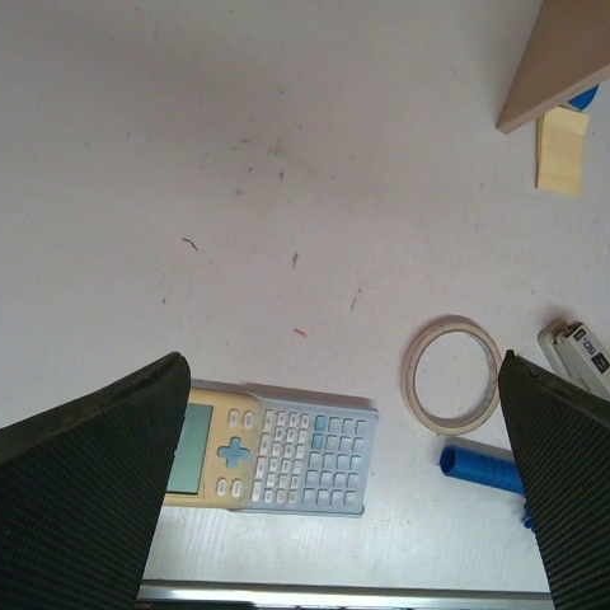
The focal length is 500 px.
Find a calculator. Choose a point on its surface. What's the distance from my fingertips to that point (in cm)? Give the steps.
Where the fingertips would meet: at (342, 364), depth ~ 14.9 cm
Calculator: at (259, 454), depth ~ 34.5 cm
Forward = object depth - fingertip depth = 34.5 - 14.9 = 19.6 cm
Right of the fingertips ~ -5.9 cm
Down from the fingertips ~ 8.6 cm
Total distance = sqrt(forward**2 + right**2 + down**2) = sqrt(19.6**2 + (-5.9)**2 + 8.6**2) = 22.2 cm
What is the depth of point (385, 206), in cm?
39.9
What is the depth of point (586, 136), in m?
0.473
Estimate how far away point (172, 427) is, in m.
0.136
